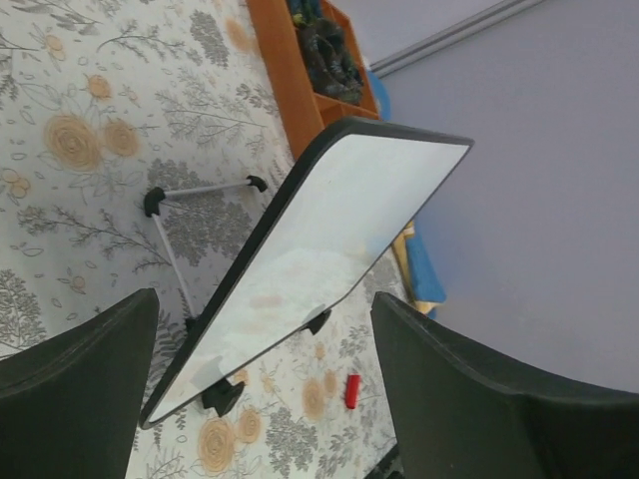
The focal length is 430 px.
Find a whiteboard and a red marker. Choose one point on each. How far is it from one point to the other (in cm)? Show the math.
Whiteboard: pixel (371, 169), depth ≈ 20.7 cm
Red marker: pixel (353, 378), depth ≈ 50.7 cm
Gap across the image ≈ 20.1 cm
Depth gap = 50.7 - 20.7 = 30.0 cm
Total distance = √(gap across the image² + depth gap²) = √(20.1² + 30.0²) = 36.1 cm
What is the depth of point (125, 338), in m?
0.113
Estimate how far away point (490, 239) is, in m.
0.850
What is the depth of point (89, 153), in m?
0.287
